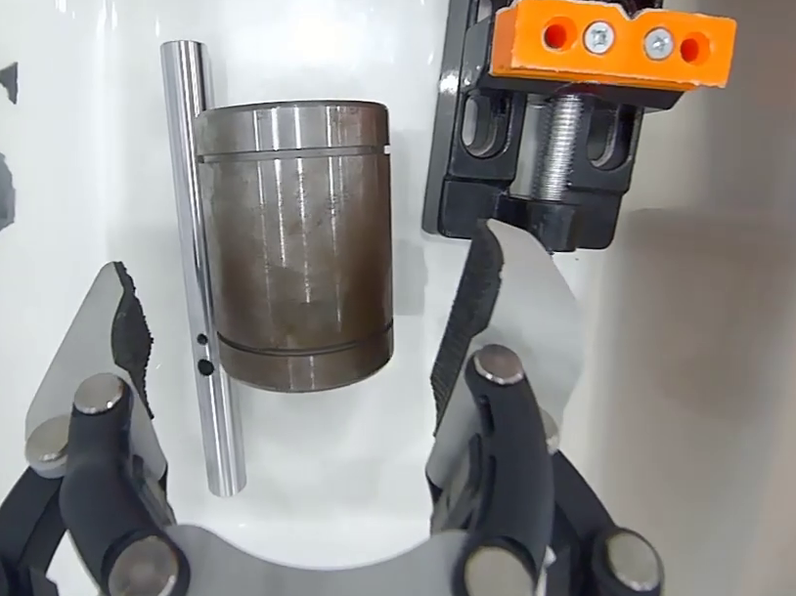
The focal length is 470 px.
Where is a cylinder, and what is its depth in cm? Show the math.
Position in the image: (295, 178)
Opposite edges: (290, 102), (304, 390)
Apparent size = sqrt((304 - 290)^2 + (390 - 102)^2) = 288 px
Actual size: about 7.3 cm
Depth = focal length * actual size / apparent size = 470 * 7.3 / 288 = 11.9 cm
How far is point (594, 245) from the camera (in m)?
0.15
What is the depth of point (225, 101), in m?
0.15
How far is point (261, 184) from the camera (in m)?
0.12
